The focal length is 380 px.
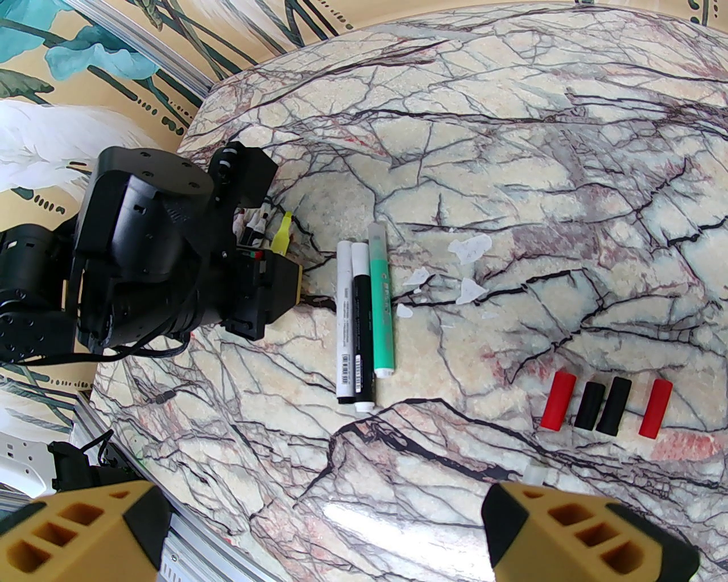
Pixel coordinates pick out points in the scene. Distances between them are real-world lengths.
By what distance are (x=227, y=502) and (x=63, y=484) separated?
200mm

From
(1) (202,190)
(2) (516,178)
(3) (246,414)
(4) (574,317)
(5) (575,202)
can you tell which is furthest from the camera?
(3) (246,414)

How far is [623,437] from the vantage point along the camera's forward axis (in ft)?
0.58

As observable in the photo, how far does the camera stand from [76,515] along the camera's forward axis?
6.4cm

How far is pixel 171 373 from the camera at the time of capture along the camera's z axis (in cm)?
45.1

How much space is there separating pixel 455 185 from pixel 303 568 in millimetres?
364

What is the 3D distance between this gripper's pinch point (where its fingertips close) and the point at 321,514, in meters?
0.23

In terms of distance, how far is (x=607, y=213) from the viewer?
0.743 feet

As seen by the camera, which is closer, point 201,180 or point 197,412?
point 201,180

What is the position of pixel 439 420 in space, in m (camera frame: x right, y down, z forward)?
(0.080, 0.091, 0.259)

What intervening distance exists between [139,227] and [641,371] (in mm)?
318

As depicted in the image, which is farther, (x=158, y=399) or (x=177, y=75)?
(x=177, y=75)

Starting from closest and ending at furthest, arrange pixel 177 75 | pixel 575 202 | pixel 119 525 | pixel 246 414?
pixel 119 525 → pixel 575 202 → pixel 246 414 → pixel 177 75

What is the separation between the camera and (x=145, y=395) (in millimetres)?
474

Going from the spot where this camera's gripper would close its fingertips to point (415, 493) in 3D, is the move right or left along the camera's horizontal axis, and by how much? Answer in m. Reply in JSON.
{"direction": "right", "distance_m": 0.061}

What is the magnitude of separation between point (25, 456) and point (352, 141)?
0.51 metres

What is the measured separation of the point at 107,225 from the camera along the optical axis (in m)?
0.17

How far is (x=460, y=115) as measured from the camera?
33.1cm

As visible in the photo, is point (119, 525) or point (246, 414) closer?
point (119, 525)

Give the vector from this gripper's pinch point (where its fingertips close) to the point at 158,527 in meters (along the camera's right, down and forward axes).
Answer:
(-0.048, 0.013, -0.010)

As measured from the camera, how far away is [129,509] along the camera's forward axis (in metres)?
0.07

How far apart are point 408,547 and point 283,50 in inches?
30.09

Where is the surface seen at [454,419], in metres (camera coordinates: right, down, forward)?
(0.089, 0.089, 0.252)

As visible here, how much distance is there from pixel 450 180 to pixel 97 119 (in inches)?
26.62

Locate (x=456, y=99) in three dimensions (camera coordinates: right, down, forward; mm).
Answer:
(132, -202, 340)

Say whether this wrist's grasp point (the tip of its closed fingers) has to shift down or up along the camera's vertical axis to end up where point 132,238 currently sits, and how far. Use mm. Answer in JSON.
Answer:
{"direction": "up", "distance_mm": 78}

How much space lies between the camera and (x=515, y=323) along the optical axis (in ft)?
0.82
